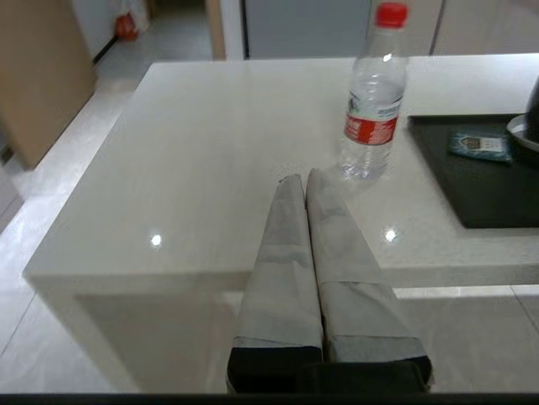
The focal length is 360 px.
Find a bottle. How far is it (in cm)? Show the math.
Position in the image: (374, 107)
Opposite edges: (350, 90), (402, 99)
Size in the image = √((402 − 350)² + (99 − 90)²) = 53 px
Real size ≈ 6.1 cm
Depth = focal length × real size / size in the image = 360 × 6.1 / 53 = 41.4 cm
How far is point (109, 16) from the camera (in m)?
3.64
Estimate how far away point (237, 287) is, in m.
0.39
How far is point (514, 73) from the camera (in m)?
0.73
